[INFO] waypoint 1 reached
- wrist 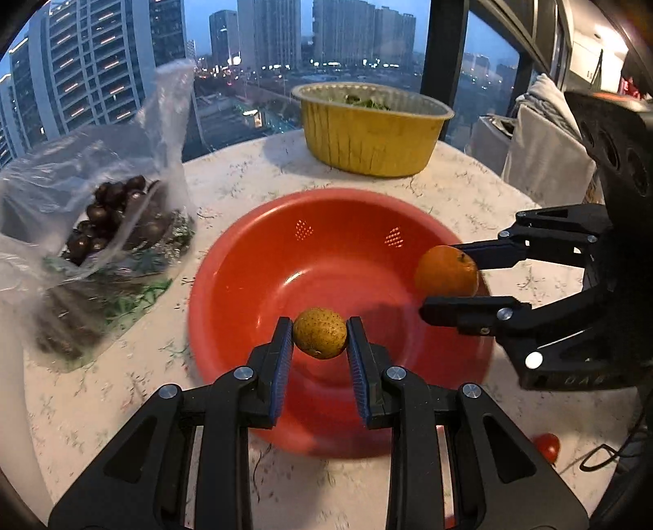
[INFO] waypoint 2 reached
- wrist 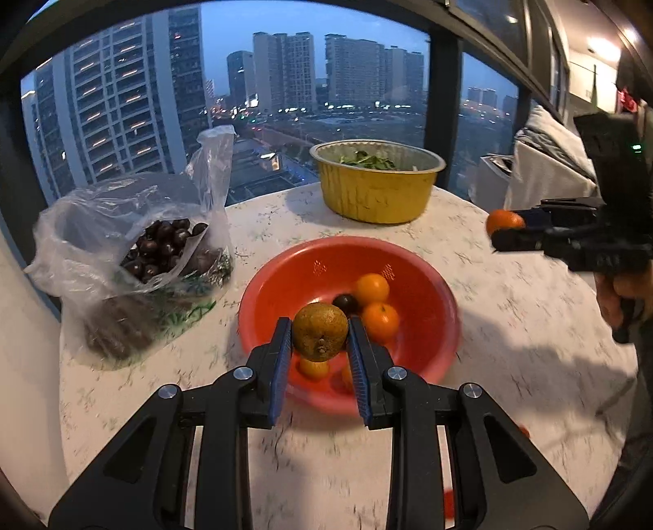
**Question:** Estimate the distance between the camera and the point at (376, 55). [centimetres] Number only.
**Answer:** 58.6

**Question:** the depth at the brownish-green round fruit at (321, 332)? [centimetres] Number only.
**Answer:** 10.6

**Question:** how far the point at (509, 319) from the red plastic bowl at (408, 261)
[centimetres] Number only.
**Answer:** 16.4

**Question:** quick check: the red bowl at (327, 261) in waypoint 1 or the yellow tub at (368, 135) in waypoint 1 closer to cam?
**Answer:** red bowl

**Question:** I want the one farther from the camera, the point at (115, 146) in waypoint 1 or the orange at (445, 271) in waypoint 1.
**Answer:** point at (115, 146) in waypoint 1

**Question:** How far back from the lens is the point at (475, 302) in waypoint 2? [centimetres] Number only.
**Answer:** 27.3

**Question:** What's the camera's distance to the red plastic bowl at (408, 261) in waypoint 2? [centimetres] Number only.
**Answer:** 25.9

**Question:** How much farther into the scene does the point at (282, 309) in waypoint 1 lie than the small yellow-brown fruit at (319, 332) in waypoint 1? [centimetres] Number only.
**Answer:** 8.7

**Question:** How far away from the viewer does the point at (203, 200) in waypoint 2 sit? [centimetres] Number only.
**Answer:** 31.0

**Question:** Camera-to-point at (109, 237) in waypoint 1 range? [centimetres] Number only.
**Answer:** 15.2

